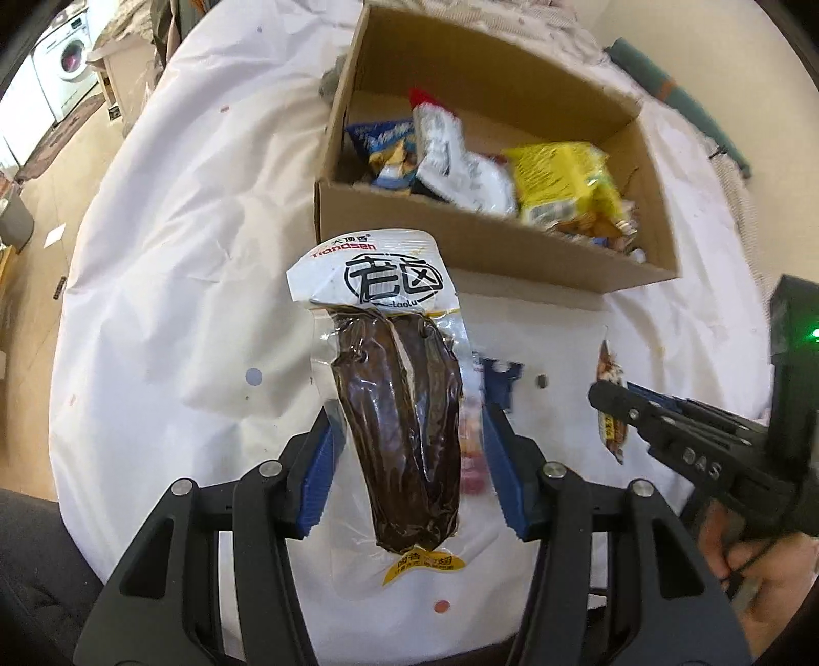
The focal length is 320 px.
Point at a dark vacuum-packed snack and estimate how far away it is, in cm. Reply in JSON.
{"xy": [408, 449], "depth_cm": 9.1}
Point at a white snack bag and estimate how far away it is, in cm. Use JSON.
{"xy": [365, 283], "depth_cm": 10.9}
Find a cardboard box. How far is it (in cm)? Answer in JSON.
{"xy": [510, 96], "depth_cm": 23.2}
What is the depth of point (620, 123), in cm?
22.7
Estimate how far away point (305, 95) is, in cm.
26.1
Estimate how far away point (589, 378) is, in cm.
23.0
